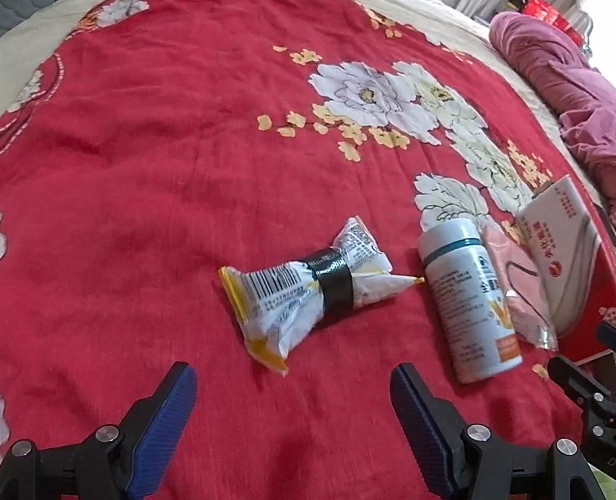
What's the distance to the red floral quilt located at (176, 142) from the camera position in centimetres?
22.0

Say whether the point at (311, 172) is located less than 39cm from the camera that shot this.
Yes.

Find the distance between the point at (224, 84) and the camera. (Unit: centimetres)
27.5

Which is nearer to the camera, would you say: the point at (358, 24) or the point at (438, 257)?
point at (438, 257)

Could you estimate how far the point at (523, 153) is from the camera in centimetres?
43.3

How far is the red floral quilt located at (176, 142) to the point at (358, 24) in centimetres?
42.6

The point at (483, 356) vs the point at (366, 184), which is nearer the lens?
point at (483, 356)

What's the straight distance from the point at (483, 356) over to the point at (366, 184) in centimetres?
15.3

